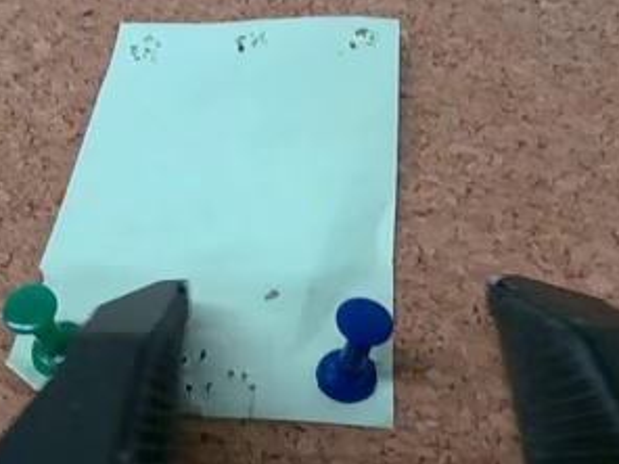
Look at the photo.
In this image, is pixel (178,228) over 20 cm away from the camera?
no
For this image, is pixel (145,293) less than 7 cm away from the camera?
no
Assess if pixel (174,32) is at a larger distance from the camera than pixel (193,427).
yes
In this picture, how far from the camera is pixel (254,195)?
12.0 cm
how far between pixel (145,293) and pixel (352,90)
5.2 cm
Give me the range from the camera to pixel (352,90).
13.5 cm
Depth estimate for pixel (532,70), please.
13.9 cm
